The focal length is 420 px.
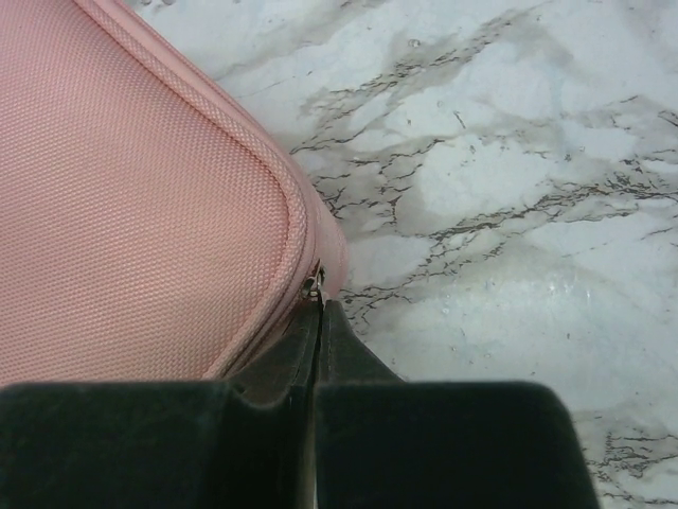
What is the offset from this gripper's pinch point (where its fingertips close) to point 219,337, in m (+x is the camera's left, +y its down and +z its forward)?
(0.030, 0.004, -0.025)

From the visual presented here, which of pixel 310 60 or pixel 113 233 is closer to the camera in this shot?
pixel 113 233

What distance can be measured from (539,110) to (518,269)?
0.274 feet

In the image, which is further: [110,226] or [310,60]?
[310,60]

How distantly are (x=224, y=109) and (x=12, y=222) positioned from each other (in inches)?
3.31

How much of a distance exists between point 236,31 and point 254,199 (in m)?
0.179

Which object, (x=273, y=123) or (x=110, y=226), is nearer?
(x=110, y=226)

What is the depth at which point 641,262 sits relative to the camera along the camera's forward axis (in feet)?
0.631

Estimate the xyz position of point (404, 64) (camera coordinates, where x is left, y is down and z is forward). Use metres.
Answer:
(-0.034, -0.106, 0.228)

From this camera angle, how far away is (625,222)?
196 mm

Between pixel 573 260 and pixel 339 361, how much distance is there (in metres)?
0.156

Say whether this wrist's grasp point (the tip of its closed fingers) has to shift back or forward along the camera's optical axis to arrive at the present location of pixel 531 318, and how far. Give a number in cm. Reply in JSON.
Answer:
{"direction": "forward", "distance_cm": 4.7}

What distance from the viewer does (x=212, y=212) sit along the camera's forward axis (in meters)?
0.123

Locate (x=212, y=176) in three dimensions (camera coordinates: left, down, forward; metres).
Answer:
(0.039, -0.024, 0.125)

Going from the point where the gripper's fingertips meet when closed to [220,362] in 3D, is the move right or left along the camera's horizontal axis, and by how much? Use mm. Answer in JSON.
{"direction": "left", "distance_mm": 30}

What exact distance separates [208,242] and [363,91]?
0.481 ft

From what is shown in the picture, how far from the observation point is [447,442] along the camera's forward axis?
0.102ft

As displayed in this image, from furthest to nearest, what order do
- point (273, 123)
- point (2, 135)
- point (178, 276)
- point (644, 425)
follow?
point (273, 123), point (644, 425), point (2, 135), point (178, 276)

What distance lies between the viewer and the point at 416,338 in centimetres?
20.3

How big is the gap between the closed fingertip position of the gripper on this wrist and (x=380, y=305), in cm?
6.5

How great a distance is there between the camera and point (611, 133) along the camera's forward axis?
0.669 feet

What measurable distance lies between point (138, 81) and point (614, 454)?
242 mm

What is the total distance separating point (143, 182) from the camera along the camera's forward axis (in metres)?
0.129

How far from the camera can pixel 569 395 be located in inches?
7.41

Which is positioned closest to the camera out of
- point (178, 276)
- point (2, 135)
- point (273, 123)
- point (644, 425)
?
point (178, 276)

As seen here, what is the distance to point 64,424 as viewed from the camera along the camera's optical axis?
0.106 ft

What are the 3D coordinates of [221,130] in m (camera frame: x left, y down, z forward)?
(0.037, -0.039, 0.127)
